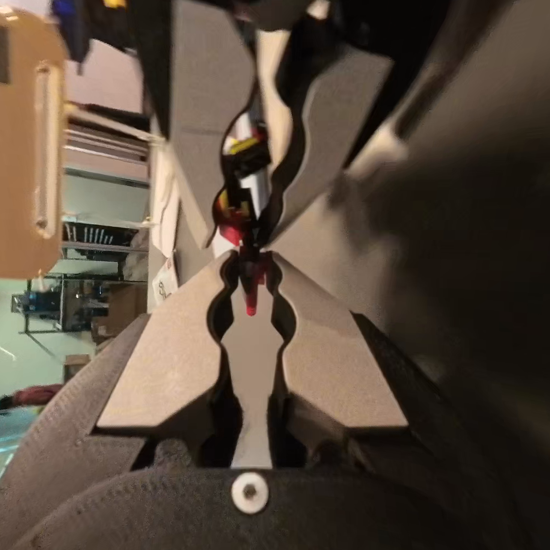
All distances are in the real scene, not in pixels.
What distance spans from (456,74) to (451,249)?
0.065m

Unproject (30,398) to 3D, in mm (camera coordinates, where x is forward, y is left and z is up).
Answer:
(4334, 3787, -1922)

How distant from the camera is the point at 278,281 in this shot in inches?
4.66

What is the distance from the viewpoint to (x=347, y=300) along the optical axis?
6.26 inches

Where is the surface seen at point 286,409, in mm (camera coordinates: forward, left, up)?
(72, -2, -32)

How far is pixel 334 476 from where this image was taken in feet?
0.170

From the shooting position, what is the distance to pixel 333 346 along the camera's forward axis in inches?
3.33

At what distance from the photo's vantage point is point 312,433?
0.069 m

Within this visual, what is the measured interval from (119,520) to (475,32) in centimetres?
17.3

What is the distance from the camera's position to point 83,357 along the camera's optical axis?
3578 mm

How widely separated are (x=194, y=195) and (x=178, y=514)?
0.352 ft

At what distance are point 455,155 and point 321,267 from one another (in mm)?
81

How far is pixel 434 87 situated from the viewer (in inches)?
5.06

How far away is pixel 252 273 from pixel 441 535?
106 millimetres

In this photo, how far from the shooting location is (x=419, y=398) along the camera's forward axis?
0.235ft

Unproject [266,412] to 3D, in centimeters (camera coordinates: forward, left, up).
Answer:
(21.1, 0.7, -9.8)

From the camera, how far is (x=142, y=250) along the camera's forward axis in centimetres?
390.8
